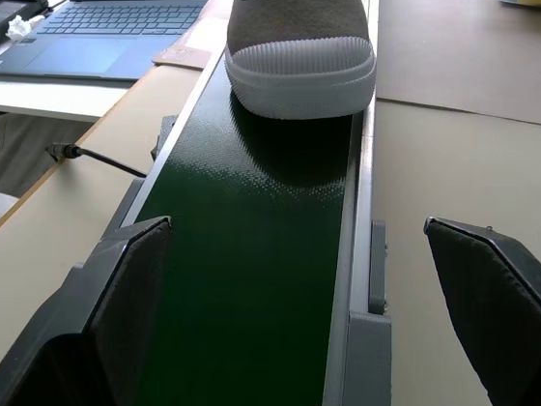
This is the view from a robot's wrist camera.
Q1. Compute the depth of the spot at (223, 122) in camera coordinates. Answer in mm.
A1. ~191 millimetres.

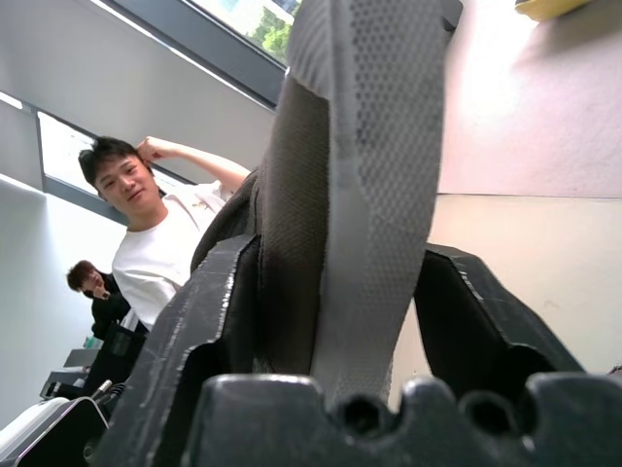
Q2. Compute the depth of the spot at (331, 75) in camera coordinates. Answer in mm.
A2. ~64 millimetres.

